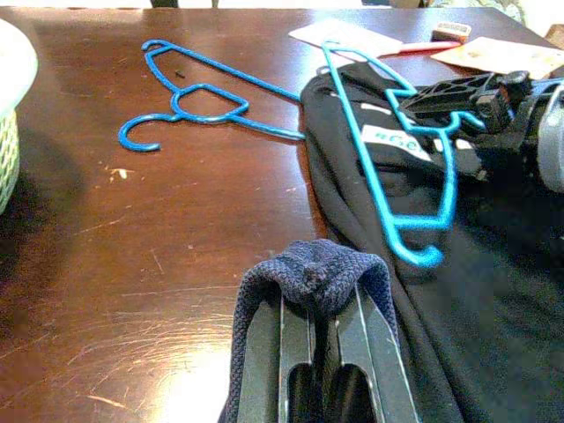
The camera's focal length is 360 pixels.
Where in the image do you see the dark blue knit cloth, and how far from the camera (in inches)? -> (313, 265), 3in
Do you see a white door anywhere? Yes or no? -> no
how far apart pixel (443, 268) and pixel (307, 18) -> approx. 20in
